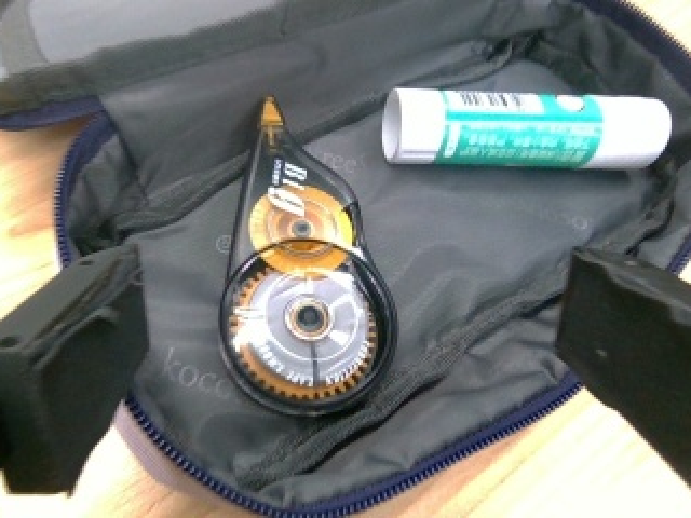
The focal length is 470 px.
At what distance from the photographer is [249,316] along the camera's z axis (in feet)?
0.400

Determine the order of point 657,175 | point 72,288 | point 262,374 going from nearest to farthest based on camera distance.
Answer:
point 72,288, point 262,374, point 657,175

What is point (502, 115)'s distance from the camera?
0.159 metres

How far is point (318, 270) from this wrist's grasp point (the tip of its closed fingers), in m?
0.023

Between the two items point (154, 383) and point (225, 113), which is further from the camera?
point (225, 113)

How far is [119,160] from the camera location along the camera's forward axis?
13.7 centimetres

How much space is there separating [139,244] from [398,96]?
9.7cm

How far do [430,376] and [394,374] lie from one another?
0.011m

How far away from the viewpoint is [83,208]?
12.3 centimetres

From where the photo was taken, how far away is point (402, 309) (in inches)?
5.86

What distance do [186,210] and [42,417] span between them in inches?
3.89

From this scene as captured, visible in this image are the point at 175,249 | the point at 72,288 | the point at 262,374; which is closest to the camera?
the point at 72,288

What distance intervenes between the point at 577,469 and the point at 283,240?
114mm

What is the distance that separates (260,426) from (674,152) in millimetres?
171

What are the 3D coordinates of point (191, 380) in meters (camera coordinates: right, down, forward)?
(-0.042, 0.033, 0.123)

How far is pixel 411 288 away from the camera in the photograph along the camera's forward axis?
0.153 metres

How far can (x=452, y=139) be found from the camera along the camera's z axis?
6.21 inches

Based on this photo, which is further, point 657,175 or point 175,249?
point 657,175

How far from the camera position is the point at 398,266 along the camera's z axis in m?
0.156

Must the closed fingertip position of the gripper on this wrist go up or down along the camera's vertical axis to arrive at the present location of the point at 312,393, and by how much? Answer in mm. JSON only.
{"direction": "down", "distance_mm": 33}

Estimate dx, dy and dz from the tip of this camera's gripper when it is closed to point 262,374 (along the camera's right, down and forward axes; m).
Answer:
(-0.021, 0.027, 0.005)

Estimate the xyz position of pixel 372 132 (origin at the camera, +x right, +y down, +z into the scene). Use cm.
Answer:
(1.0, -4.7, 17.7)

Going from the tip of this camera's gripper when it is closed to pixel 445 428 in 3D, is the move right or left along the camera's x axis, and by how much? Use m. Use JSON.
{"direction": "right", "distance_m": 0.025}

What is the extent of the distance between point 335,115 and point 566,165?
0.085 meters

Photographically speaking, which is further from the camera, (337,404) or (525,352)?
(525,352)

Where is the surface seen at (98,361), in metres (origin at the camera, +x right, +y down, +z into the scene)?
(-0.040, 0.017, 0.072)

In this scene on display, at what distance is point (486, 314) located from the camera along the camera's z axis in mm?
154
